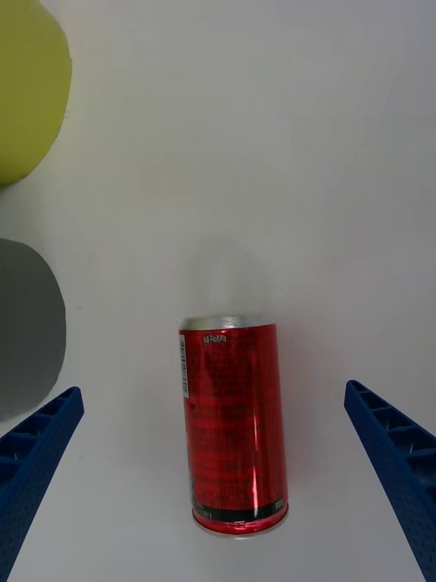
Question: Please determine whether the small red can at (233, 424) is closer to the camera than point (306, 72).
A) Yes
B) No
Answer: A)

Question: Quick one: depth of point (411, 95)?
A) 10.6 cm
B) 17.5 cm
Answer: B)

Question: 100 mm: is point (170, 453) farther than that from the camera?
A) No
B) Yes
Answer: B)

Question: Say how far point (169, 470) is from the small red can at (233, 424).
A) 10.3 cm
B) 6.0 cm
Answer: A)

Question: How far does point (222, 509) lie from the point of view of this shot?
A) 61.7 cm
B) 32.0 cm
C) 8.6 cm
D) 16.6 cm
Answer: D)

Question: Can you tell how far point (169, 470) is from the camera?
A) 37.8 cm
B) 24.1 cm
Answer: B)

